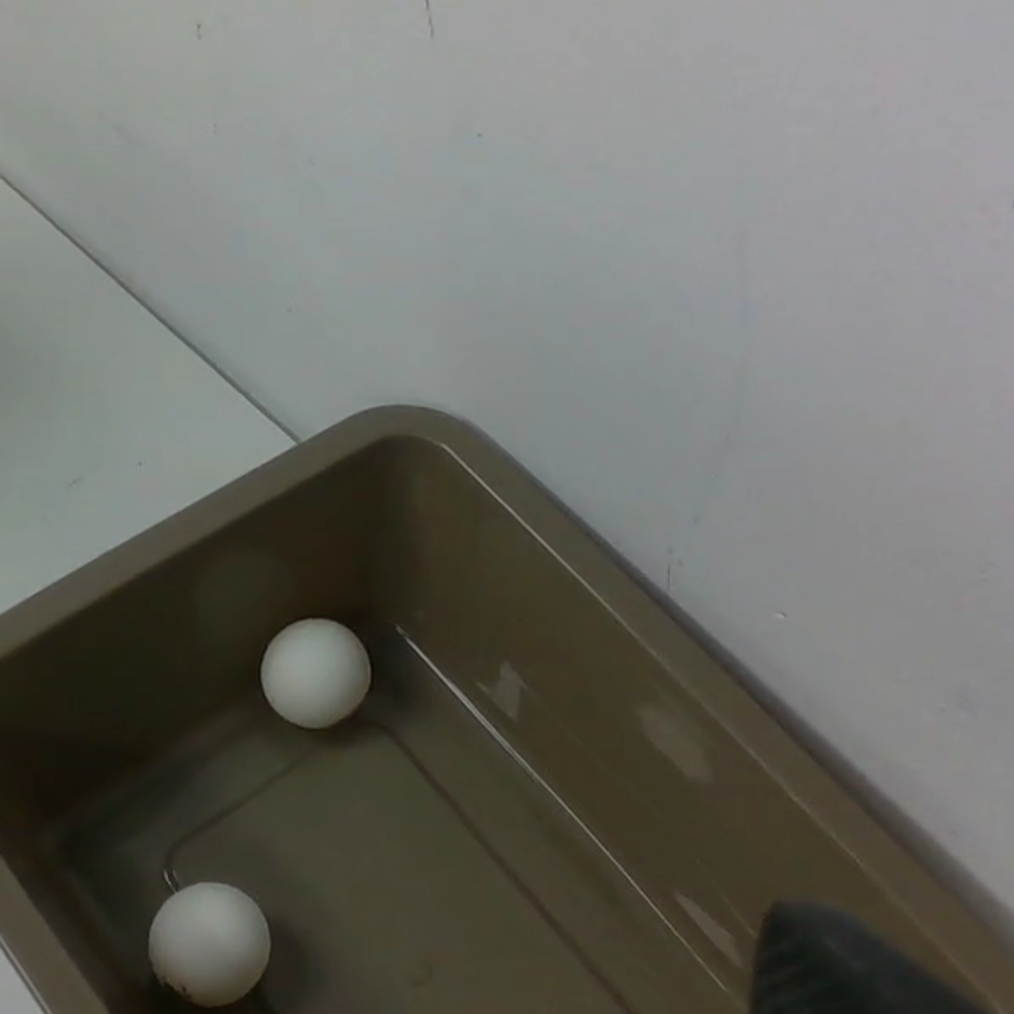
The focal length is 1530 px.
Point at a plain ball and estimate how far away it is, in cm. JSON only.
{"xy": [312, 675], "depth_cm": 55.1}
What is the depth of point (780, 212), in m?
0.38
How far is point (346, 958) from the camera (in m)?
0.53
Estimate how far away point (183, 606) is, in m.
0.53
